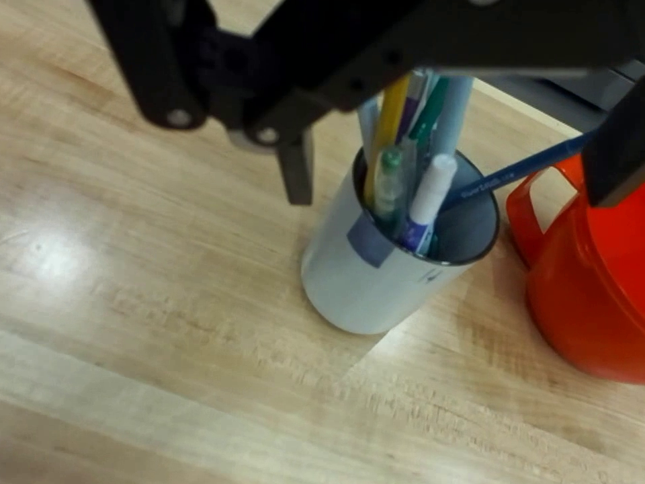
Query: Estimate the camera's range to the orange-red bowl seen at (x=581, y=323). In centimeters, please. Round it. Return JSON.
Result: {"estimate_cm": 29}
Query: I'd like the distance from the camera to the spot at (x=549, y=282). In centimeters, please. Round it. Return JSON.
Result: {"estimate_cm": 31}
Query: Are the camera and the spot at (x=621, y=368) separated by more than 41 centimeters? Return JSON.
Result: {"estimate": false}
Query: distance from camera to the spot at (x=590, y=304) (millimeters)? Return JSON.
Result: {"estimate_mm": 285}
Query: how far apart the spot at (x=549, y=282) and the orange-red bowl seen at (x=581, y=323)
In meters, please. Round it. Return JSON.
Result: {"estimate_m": 0.03}
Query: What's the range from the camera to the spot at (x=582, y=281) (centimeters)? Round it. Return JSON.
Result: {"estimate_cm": 29}
